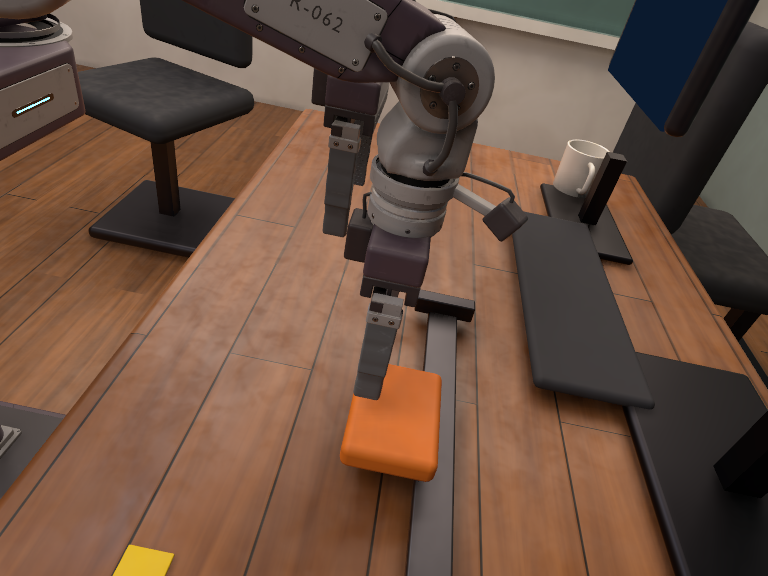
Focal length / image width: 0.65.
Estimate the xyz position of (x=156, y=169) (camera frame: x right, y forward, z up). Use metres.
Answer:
(-0.858, 1.918, 0.447)

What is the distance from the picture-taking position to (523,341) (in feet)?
2.315

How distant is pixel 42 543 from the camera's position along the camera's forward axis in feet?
1.353

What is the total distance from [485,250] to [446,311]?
0.230m

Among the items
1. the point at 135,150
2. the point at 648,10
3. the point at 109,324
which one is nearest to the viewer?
the point at 648,10

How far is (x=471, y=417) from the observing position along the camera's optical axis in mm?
586

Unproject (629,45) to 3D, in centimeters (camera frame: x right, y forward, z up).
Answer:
(43.7, 90.6, 43.2)

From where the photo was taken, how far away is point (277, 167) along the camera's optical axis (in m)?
0.993

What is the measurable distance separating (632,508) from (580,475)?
5.7 cm

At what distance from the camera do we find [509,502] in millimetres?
509

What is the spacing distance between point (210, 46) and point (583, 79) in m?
2.174

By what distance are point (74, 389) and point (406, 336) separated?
1.160m

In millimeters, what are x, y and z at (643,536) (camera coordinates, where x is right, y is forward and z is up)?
(257, 504, -246)

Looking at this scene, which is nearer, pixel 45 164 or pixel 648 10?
pixel 648 10

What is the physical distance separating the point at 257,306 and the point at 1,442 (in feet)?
2.296

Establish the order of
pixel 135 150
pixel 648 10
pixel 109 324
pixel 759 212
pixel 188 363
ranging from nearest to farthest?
1. pixel 188 363
2. pixel 648 10
3. pixel 109 324
4. pixel 135 150
5. pixel 759 212

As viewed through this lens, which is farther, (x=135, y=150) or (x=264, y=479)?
(x=135, y=150)

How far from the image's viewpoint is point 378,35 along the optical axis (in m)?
0.308

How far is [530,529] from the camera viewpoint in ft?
1.608

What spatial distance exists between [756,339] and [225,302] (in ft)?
7.495

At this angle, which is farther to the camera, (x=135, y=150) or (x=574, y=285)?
(x=135, y=150)

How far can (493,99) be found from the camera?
10.179 ft

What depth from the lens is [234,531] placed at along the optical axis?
1.457 feet
